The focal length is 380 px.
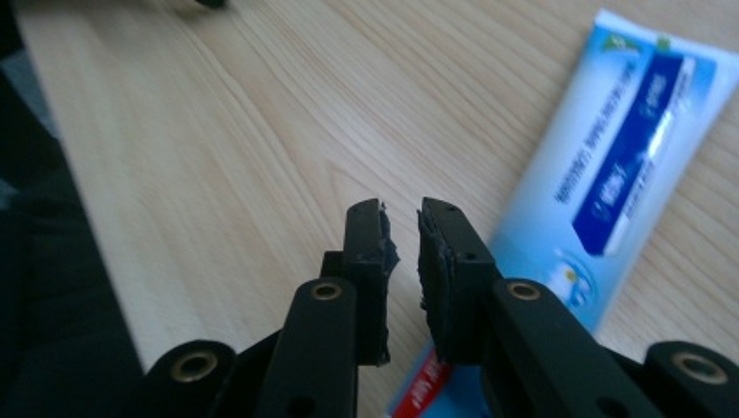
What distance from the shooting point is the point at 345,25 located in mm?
200

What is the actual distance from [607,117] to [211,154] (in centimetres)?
16.0

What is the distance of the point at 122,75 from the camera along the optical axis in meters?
0.21

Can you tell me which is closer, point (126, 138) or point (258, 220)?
point (258, 220)

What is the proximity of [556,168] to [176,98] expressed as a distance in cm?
18.0

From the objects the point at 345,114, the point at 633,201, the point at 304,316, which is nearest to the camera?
the point at 304,316

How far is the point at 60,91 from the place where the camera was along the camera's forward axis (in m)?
0.21

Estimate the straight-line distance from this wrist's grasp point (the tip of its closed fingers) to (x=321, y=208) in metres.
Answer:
0.05

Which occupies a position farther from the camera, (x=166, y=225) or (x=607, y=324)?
(x=166, y=225)

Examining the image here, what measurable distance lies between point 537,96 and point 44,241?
12.05 inches

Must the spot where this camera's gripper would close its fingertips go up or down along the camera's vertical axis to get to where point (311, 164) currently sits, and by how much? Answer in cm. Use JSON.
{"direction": "up", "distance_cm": 2.6}

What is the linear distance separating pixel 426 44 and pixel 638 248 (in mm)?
129

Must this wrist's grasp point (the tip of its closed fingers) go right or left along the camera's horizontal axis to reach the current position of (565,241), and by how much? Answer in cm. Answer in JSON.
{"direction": "right", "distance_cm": 4.5}

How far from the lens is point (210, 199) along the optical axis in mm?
164

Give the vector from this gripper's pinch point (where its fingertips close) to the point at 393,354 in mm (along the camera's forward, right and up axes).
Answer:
(15, -1, -43)

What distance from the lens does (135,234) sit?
0.16m

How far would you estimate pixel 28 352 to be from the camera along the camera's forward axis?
0.641ft

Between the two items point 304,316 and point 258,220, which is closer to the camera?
point 304,316

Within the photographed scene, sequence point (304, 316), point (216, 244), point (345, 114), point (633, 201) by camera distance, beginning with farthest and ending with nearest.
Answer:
point (345, 114) → point (216, 244) → point (633, 201) → point (304, 316)

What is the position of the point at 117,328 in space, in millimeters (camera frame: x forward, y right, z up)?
(198, -132, -63)

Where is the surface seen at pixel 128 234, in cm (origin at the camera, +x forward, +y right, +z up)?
(16.2, -10.4, -1.1)

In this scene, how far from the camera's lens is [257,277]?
0.478 feet

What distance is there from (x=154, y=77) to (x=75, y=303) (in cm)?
13.8

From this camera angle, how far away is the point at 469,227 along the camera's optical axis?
0.09 meters

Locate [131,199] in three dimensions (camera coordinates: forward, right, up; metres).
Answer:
(0.170, -0.107, 0.004)

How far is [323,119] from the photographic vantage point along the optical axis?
175mm

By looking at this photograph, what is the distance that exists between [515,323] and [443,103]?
0.415ft
